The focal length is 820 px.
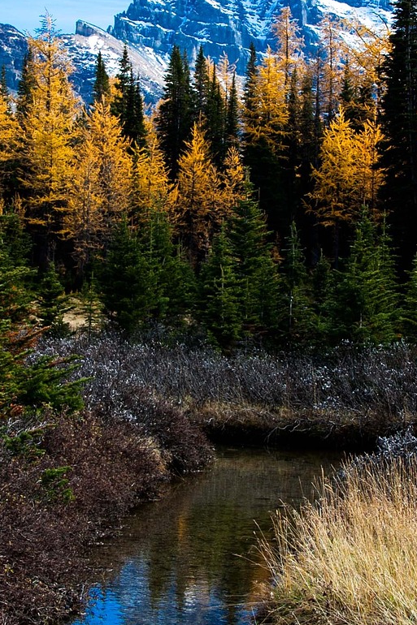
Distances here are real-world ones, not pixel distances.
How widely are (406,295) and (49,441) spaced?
1393 cm

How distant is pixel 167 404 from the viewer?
1841 cm

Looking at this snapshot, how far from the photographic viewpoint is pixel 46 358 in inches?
475

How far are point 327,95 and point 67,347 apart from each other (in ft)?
127

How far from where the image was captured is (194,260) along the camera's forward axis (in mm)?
47578

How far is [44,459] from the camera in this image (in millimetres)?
12191

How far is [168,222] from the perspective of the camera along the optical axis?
39553mm

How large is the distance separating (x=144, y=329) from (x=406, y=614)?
796 inches

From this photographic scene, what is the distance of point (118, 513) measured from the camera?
1342 centimetres

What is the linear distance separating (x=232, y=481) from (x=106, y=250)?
79.7 feet

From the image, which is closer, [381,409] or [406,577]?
[406,577]

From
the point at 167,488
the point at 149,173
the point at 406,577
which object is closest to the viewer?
the point at 406,577

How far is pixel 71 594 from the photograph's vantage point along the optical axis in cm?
965

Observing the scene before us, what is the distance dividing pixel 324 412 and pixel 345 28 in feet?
124

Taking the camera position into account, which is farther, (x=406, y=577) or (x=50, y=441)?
(x=50, y=441)

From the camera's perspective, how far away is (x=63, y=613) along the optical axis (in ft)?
30.9

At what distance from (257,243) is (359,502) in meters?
18.7

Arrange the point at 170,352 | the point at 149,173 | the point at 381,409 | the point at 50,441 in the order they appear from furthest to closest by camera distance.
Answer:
the point at 149,173
the point at 170,352
the point at 381,409
the point at 50,441

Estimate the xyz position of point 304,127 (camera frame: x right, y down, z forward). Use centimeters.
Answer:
(599, -1155, 5018)

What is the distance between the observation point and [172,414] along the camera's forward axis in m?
17.8

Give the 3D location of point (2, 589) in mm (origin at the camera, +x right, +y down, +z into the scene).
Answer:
(-2049, 2744, 8447)

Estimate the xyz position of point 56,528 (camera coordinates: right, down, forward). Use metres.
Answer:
(-1.86, 2.64, 10.36)

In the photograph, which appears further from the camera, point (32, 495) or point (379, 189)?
point (379, 189)
